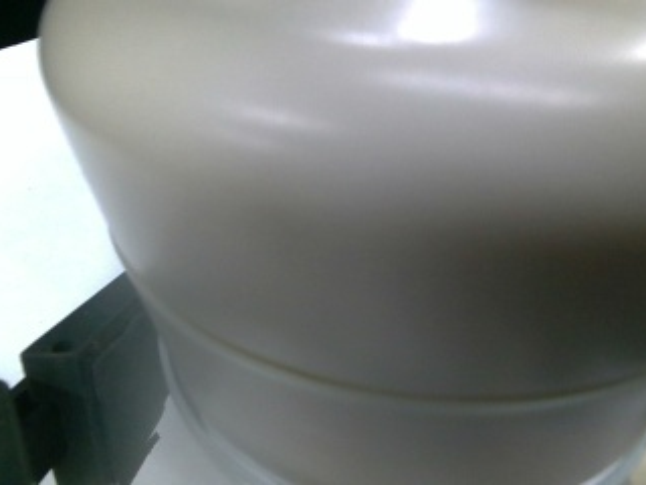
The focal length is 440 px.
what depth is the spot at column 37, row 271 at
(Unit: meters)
0.179 meters

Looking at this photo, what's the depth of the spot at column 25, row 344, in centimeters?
15.4 centimeters

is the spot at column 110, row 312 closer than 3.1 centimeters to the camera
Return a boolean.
false

